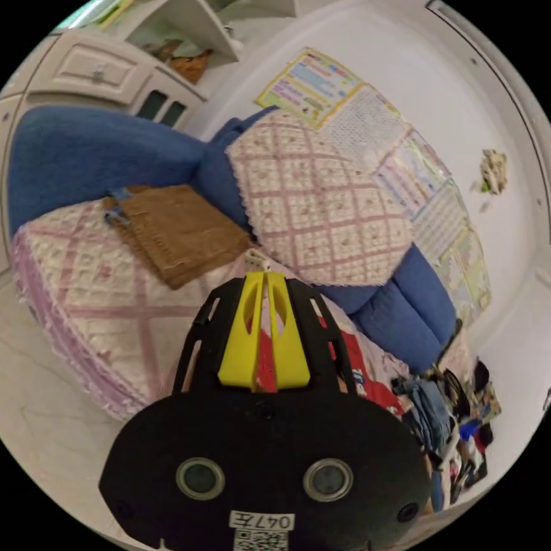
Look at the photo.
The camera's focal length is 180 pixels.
pixel (391, 300) z distance from camera ... 105.5 centimetres.
distance from pixel (252, 124) to pixel (391, 300) ... 136.3 centimetres.
farther one between pixel (299, 249) and pixel (166, 251) ... Pixel (299, 249).
range to pixel (394, 219) ... 92.3 centimetres.
dist pixel (273, 254) to pixel (299, 249) ... 13.4 centimetres.
pixel (252, 124) depth ... 77.3 centimetres.
pixel (273, 254) range from camera ... 92.2 centimetres.
